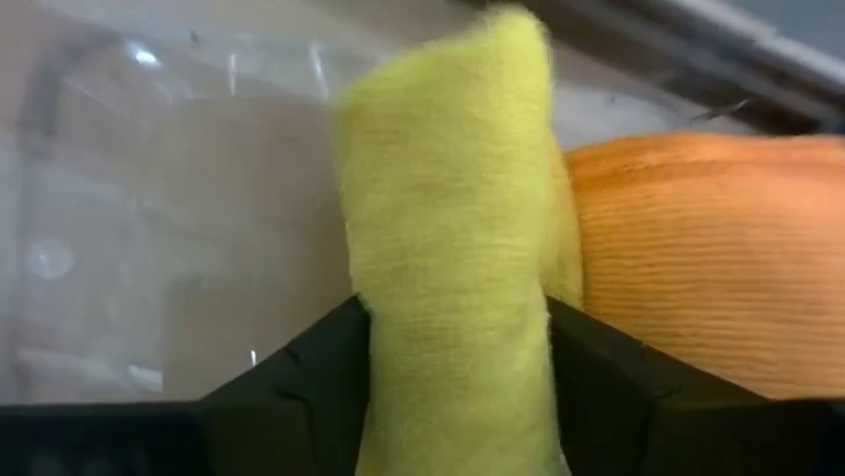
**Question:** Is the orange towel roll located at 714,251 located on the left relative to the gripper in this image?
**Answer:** No

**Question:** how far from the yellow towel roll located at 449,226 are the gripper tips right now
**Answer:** My estimate: 1.3 in.

